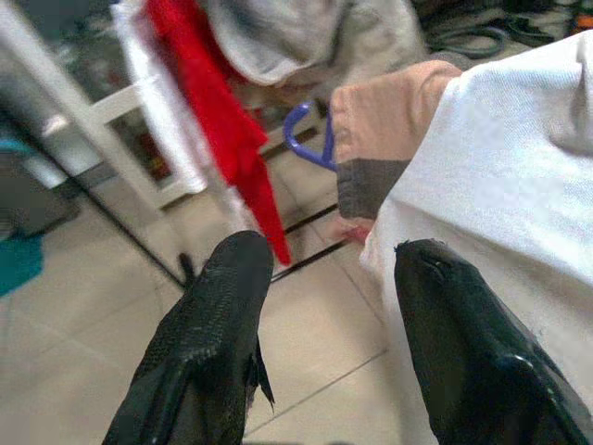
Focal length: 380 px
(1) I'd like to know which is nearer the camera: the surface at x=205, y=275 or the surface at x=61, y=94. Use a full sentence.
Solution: When the surface at x=205, y=275 and the surface at x=61, y=94 are compared by distance to the camera, the closer is the surface at x=205, y=275.
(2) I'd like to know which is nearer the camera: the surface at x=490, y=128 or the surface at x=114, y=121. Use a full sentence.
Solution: When the surface at x=490, y=128 and the surface at x=114, y=121 are compared by distance to the camera, the closer is the surface at x=490, y=128.
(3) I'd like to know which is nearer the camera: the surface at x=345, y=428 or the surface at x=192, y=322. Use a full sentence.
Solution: When the surface at x=345, y=428 and the surface at x=192, y=322 are compared by distance to the camera, the closer is the surface at x=192, y=322.
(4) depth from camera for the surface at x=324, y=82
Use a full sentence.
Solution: The picture puts the surface at x=324, y=82 at a depth of 72.9 cm.
